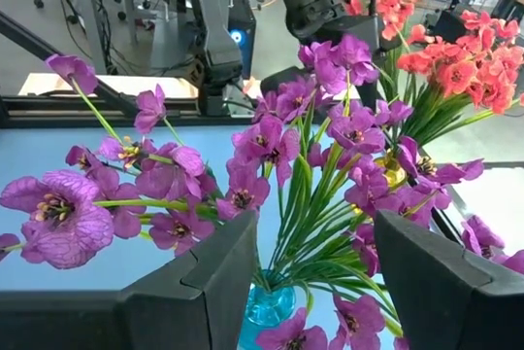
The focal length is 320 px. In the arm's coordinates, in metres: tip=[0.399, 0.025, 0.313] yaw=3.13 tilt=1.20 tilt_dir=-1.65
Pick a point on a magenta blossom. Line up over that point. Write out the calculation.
Magenta blossom: pixel (363, 322)
Spot straight below the gripper: below the picture
Error right in the picture ≈ 0.037 m
Error up in the picture ≈ -0.002 m
Picture right, in the arm's axes = (cos(yaw), sin(yaw)) = (cos(3.13), sin(3.13)) = (-1.000, 0.012)
Picture up, in the arm's axes = (-sin(yaw), cos(yaw)) = (-0.012, -1.000)
Move = error right × picture right + error up × picture up = 0.037 × (-1.000, 0.012) + (-0.002) × (-0.012, -1.000) = (-0.037, 0.002) m
New position = tip + move = (0.399, 0.025) + (-0.037, 0.002) = (0.362, 0.027) m
Distance to move = √((-0.037)² + 0.002²) = 0.037 m
Already lined up (within 0.02 m)? 0.037 ≥ 0.02, so no
